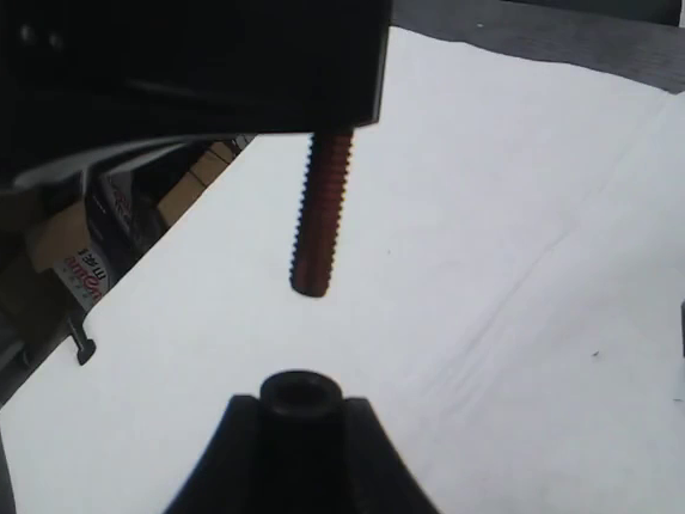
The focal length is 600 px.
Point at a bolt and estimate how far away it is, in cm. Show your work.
Location: (317, 226)
Endpoints: (307, 296), (333, 134)
Apparent span = sqrt((333 - 307)^2 + (296 - 134)^2) = 164 px
Physical span ≈ 3.2 cm
Distance = focal length * physical span / apparent span = 600 * 3.2 / 164 = 11.7 cm
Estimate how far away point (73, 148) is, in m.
0.097
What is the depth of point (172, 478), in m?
0.395
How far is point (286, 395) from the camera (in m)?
0.105
